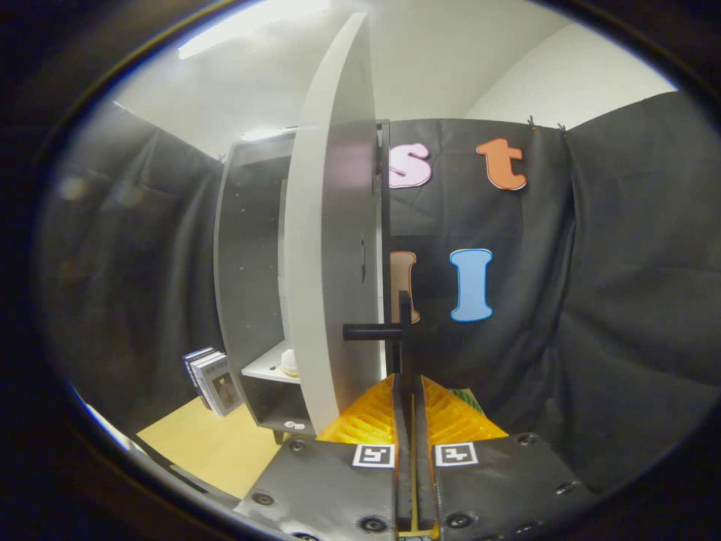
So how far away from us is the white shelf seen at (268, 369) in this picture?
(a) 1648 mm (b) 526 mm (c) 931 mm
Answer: b
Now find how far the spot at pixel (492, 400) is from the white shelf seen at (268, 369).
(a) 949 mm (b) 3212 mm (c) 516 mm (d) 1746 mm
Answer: a
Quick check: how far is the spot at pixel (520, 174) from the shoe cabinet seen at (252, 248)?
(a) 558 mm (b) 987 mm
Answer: b
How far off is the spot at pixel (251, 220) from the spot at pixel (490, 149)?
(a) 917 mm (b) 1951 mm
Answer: a
